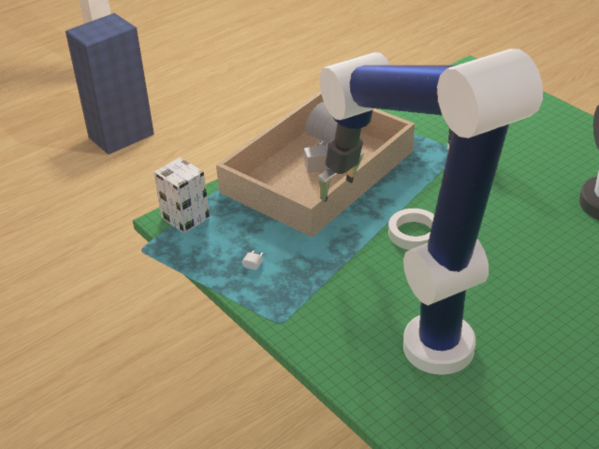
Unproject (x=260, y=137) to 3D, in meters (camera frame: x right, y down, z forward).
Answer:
(-0.087, -0.193, 2.083)

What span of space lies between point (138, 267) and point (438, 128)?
1.051m

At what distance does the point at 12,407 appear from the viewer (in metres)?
2.386

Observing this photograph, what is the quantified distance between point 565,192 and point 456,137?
784 mm

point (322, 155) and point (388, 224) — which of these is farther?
point (322, 155)

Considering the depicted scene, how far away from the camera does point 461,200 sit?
4.518 ft

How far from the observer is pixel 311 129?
2077 millimetres

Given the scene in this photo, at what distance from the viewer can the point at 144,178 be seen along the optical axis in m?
3.127

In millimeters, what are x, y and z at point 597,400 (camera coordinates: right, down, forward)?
(503, 298, 1572)

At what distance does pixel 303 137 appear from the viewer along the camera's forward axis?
2200mm

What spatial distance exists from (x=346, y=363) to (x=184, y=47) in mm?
2427

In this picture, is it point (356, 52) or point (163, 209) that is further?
point (356, 52)

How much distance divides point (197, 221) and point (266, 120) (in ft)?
4.789

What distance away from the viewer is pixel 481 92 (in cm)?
120.9

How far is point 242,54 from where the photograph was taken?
3746mm

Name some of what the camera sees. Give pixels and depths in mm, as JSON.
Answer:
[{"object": "charger", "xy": [252, 260], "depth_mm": 1844}, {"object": "box", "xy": [182, 195], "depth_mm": 1891}]

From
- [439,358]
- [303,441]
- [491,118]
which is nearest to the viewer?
[491,118]

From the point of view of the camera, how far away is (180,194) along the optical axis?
1.886m
